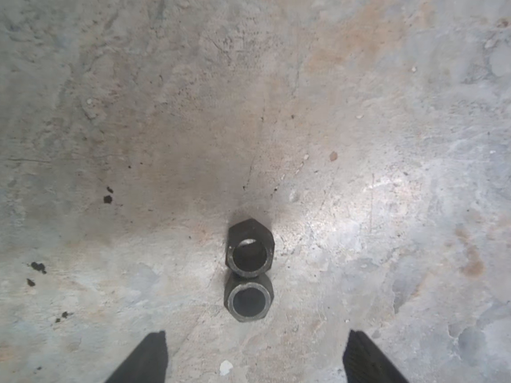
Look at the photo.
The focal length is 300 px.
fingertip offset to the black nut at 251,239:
left by 0.0 in, up by 0.1 in and forward by 1.9 in
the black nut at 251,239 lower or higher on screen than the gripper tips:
higher
